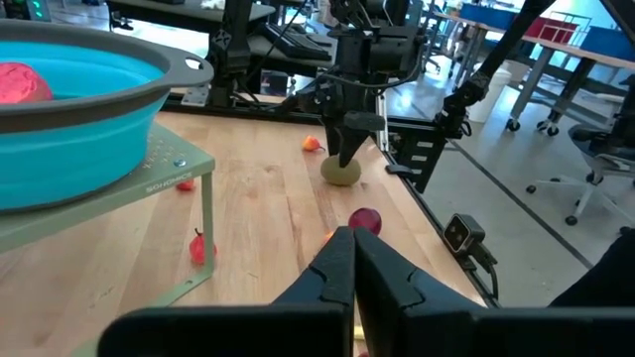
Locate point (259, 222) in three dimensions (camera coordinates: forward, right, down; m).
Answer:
(0.455, -0.086, 0.058)

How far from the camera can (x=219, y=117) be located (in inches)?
28.64

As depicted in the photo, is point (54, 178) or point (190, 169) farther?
point (190, 169)

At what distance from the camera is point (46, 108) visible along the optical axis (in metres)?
0.145

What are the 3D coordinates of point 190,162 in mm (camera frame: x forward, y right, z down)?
(278, -112, -17)

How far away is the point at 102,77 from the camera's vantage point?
0.921ft

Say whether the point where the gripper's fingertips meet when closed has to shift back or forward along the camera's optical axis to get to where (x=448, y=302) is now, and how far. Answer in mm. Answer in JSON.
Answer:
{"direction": "back", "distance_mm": 51}

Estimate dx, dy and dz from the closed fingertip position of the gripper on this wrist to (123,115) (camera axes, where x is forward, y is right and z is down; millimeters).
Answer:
(74, -123, -57)

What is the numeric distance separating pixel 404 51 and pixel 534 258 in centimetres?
185.9

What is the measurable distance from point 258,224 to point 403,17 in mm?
539

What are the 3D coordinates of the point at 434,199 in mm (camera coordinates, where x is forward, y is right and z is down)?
(2163, 769, 122)

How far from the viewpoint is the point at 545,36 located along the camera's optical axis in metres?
3.513

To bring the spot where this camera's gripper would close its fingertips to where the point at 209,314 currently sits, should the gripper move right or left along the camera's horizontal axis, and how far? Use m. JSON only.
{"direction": "left", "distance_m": 0.022}

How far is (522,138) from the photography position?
140.49 inches

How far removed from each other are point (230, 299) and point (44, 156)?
0.757ft

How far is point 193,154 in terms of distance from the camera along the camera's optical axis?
288 mm

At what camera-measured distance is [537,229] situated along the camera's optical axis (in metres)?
2.066

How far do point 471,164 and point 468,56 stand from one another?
93.07 inches

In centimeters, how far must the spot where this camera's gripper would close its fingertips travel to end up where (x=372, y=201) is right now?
44.8

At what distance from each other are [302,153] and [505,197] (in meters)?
2.202

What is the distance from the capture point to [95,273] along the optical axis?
13.37 inches

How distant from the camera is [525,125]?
4.035 m

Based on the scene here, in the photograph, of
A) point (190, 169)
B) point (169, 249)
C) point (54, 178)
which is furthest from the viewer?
point (169, 249)

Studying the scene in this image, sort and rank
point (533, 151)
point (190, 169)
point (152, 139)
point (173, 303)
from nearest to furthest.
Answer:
point (190, 169) → point (152, 139) → point (173, 303) → point (533, 151)

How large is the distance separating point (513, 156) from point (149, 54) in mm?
3465

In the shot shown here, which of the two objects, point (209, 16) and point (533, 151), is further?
point (533, 151)

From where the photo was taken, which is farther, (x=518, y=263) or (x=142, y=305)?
(x=518, y=263)
